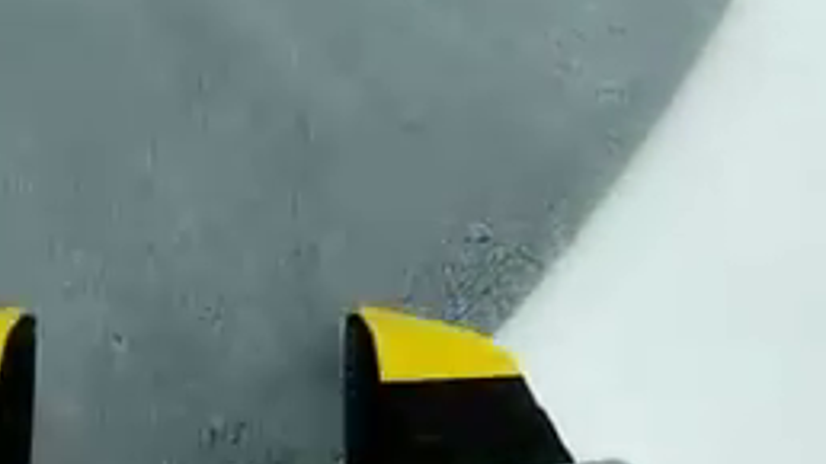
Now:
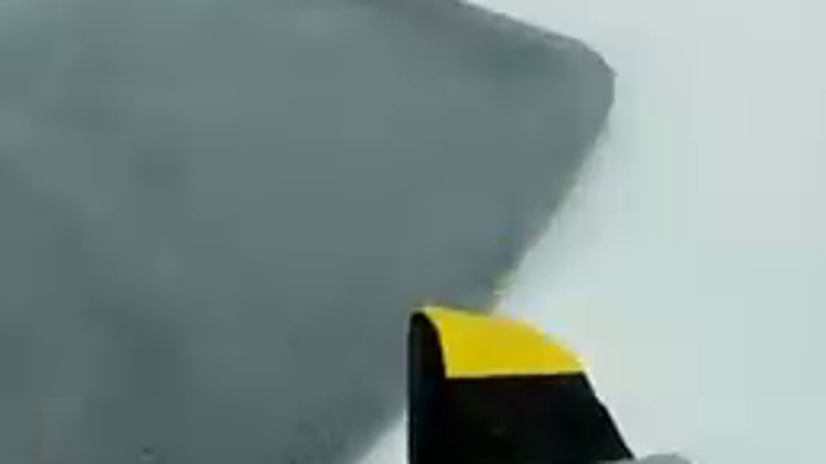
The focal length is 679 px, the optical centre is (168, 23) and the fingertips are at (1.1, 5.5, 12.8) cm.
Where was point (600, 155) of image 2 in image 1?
[741, 1]
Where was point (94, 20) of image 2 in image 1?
out of view
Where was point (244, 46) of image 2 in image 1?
out of view
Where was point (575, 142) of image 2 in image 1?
out of view
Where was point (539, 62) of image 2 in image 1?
out of view
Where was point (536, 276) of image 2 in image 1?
[678, 120]
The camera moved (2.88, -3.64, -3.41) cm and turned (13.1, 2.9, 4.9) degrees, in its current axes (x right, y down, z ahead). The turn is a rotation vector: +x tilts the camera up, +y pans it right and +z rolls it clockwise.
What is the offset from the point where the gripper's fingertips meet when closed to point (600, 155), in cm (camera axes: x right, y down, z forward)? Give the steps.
In image 1: (741, 1)
Lens distortion: too large to triangulate
Estimated depth ≈ 22.9 cm
Right of the camera ≈ 17.3 cm
Down from the camera ≈ 5.3 cm
Offset = (right, down, depth) - fingertips = (17.3, 5.3, 22.9) - (1.1, 5.5, 12.8) = (16.2, -0.2, 10.1) cm
If I closed now, would that point be between the fingertips? no
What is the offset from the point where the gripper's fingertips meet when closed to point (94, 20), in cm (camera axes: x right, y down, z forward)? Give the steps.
In image 1: out of view, so can't triangulate
Estimated depth ≈ 34.9 cm
Right of the camera = (x - centre x) · depth / focal length = (94 - 168) · 34.9 / 679 = -3.8 cm
Down from the camera = (y - centre y) · depth / focal length = (20 - 23) · 34.9 / 679 = -0.2 cm
Offset = (right, down, depth) - fingertips = (-3.8, -0.2, 34.9) - (1.1, 5.5, 12.8) = (-4.9, -5.7, 22.1) cm
If I closed now, would that point be between the fingertips? no
